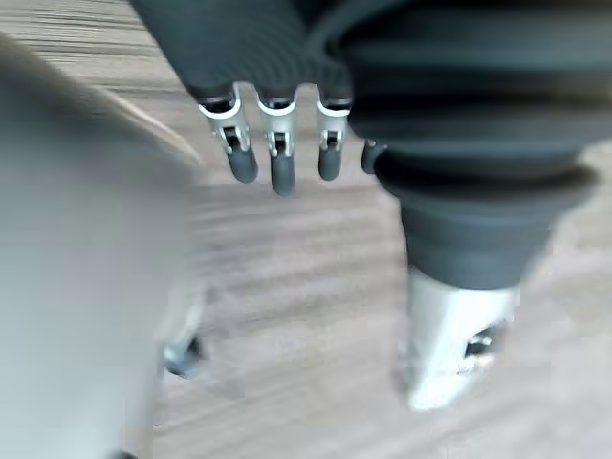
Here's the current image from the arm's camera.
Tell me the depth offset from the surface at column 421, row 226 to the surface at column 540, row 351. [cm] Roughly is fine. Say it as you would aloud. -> eighty-three centimetres
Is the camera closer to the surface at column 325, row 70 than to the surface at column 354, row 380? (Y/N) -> Y
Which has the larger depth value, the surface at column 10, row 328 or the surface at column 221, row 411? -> the surface at column 221, row 411
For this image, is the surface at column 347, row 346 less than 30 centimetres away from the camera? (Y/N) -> N
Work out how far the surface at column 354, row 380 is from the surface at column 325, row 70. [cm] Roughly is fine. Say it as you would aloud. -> seventy centimetres
